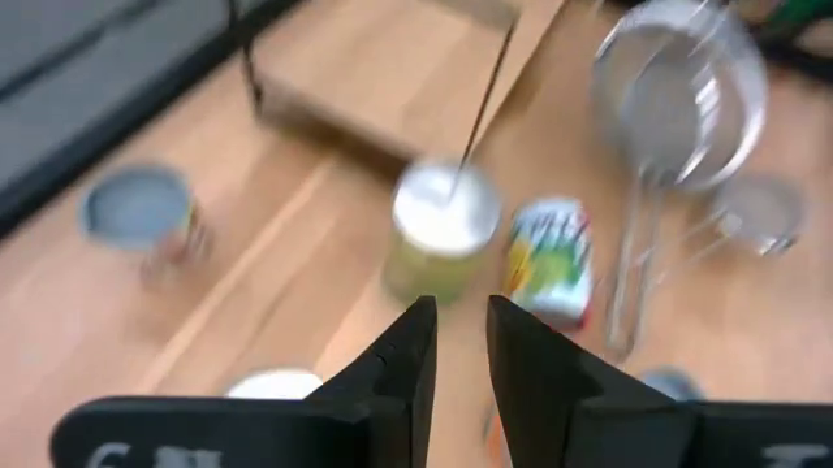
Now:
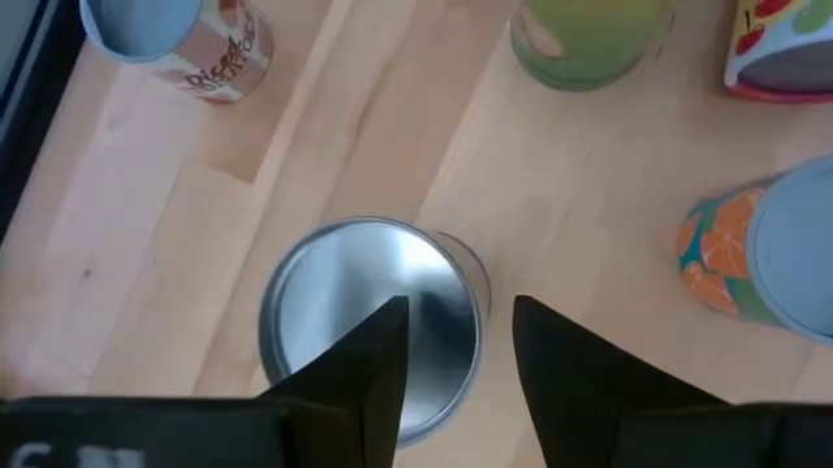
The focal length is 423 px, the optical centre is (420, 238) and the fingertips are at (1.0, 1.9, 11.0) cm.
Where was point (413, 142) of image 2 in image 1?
[305, 334]
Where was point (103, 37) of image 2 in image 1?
[91, 220]
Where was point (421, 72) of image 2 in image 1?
[317, 288]
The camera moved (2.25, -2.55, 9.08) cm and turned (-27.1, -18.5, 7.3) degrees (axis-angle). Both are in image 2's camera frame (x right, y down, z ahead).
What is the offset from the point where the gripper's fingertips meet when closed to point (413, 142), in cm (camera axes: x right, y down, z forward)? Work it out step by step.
In image 1: (305, 334)
Lens distortion: small
With the camera's turn undone = (305, 334) rotated by (27.1, 18.5, -7.3) degrees = (446, 134)
Parallax in x = 446 - 413 = 33 px
Pixels from centre = 446 - 420 = 26 px
Depth = (focal length * move right - pixels from centre * move ahead) / parallax = (423 * 2.25 - 26 * 9.08) / 33 = (951.75 - 236.08) / 33 = 715.67 / 33 = 21.7 cm
Right of the camera = (x - centre x) * depth / focal length = (413 - 420) * 21.7 / 423 = -0.4 cm
Down from the camera = (y - centre y) * depth / focal length = (142 - 238) * 21.7 / 423 = -4.9 cm
Offset = (right, down, depth) - fingertips = (-0.4, -4.9, 21.7) - (1.0, 1.9, 11.0) = (-1.4, -6.8, 10.7) cm
Between the fingers? no
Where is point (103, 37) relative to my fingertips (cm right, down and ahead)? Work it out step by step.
In image 1: (91, 220)
Lens distortion: small
With the camera's turn undone = (91, 220) rotated by (27.1, 18.5, -7.3) degrees = (238, 55)
Parallax in x = 238 - 103 = 135 px
Pixels from centre = 238 - 420 = -182 px
Depth = (focal length * move right - pixels from centre * move ahead) / parallax = (423 * 2.25 - (-182) * 9.08) / 135 = (951.75 - (-1652.56)) / 135 = 2604.31 / 135 = 19.3 cm
Right of the camera ~ -14.7 cm
Down from the camera ~ -9.3 cm
Offset = (right, down, depth) - fingertips = (-14.7, -9.3, 19.3) - (1.0, 1.9, 11.0) = (-15.7, -11.2, 8.3) cm
Between the fingers? no
